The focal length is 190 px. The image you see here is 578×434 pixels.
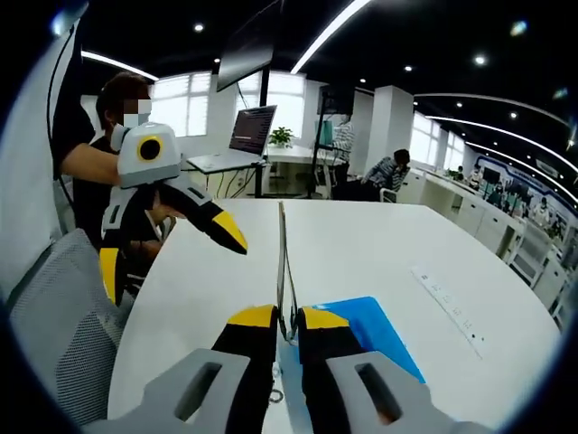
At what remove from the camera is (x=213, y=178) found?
356.1cm

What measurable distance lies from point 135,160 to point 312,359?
21.8 centimetres

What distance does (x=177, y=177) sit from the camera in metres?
0.197

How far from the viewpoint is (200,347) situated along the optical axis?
0.636 ft

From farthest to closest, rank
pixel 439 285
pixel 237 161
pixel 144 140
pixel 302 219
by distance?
1. pixel 237 161
2. pixel 302 219
3. pixel 439 285
4. pixel 144 140

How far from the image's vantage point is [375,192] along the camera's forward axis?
6.580ft

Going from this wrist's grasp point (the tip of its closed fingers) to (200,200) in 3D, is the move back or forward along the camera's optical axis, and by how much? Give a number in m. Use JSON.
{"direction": "forward", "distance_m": 0.065}

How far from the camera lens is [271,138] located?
9.846ft

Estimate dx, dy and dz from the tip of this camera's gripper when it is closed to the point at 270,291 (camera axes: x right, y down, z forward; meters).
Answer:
(-0.038, 0.060, 0.186)

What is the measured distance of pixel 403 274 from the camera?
0.372 metres

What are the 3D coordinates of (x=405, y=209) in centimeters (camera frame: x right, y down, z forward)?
(55.2, -5.3, 80.1)

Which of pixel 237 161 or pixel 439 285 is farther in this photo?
pixel 237 161

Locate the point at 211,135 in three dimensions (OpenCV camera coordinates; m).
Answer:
(-1.789, -1.942, 3.794)

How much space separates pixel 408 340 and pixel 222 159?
2.909 ft

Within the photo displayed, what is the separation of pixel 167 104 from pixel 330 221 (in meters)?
4.888

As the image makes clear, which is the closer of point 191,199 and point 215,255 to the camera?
point 191,199

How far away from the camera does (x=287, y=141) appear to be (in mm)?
3026

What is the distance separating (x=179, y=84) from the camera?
10.103ft

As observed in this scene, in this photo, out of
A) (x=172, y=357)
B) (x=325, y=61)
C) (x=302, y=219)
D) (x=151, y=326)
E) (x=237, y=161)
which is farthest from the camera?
(x=325, y=61)

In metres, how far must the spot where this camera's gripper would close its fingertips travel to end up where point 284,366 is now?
0.139

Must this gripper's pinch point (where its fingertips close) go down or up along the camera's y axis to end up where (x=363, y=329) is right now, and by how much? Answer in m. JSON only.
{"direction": "down", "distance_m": 0.104}

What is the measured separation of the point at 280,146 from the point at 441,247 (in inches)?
114.05

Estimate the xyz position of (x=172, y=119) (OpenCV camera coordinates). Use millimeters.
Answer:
(-2771, -2375, 3433)

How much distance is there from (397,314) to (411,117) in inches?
185.22

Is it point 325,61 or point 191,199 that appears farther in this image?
point 325,61

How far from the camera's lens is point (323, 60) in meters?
2.907

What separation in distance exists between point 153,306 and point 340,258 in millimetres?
391
